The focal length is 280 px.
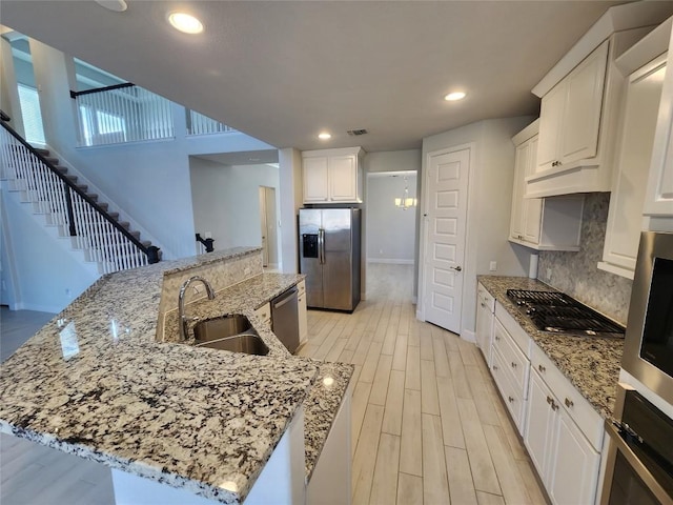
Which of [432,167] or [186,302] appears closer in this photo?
[186,302]

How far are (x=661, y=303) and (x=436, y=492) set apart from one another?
1510mm

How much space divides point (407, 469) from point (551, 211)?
219 centimetres

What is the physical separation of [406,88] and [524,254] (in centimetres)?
221

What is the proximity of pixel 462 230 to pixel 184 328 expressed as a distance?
306 cm

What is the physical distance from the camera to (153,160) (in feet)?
16.6

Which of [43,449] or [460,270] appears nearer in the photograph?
[43,449]

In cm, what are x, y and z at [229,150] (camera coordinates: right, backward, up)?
(-175, -460, 166)

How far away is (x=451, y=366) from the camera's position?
2914 mm

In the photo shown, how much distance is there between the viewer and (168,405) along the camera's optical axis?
0.61 metres

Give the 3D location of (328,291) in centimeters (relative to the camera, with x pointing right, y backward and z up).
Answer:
(-13, -454, -64)

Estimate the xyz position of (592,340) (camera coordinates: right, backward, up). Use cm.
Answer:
(145, -159, -50)

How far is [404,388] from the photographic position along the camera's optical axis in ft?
8.48

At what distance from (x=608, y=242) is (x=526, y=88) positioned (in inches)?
59.3

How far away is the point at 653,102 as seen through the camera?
4.09ft

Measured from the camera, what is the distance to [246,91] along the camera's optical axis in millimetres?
2305

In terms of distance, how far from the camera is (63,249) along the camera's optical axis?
4.37 m

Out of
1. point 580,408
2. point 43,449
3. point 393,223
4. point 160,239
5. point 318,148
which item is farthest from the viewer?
point 393,223

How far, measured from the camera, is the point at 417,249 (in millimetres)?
4699

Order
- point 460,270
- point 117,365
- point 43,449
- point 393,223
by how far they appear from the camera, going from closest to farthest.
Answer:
point 117,365
point 43,449
point 460,270
point 393,223

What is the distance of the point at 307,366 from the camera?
75 cm

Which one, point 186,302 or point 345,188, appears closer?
point 186,302

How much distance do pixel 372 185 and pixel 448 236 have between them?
5.28 m
